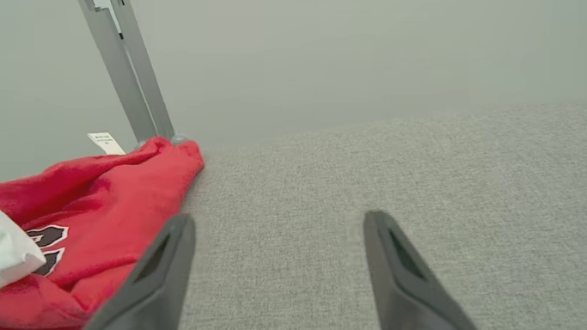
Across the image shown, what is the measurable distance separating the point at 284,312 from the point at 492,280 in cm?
10.8

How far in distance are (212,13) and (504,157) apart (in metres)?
0.49

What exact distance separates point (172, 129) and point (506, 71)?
22.38 inches

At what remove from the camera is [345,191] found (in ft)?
1.00

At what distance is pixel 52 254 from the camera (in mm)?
253

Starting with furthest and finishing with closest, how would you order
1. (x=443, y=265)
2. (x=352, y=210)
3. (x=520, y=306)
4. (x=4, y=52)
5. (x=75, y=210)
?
(x=4, y=52)
(x=75, y=210)
(x=352, y=210)
(x=443, y=265)
(x=520, y=306)

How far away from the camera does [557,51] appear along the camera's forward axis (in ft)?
2.31

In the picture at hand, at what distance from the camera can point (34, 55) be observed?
2.221 feet

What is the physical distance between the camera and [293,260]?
251mm

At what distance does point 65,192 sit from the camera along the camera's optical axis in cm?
31.5

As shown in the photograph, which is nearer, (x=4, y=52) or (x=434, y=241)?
(x=434, y=241)

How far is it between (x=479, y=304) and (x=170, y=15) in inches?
23.84

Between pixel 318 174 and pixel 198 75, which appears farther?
pixel 198 75

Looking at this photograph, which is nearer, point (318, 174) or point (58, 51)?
point (318, 174)

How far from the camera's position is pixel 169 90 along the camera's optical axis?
715mm

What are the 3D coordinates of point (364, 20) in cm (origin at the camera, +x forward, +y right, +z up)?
(66.8, 10.8, 22.0)

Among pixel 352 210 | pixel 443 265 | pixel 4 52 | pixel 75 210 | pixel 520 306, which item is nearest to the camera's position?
pixel 520 306

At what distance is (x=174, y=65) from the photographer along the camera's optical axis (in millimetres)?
694

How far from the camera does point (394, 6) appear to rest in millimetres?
660

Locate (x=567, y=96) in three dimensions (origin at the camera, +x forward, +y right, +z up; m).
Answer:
(0.741, 0.458, 0.113)

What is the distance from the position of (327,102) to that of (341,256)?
20.13 inches

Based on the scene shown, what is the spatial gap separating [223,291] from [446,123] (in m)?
0.26

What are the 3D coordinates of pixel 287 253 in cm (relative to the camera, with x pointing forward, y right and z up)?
(25.7, -0.4, -5.4)
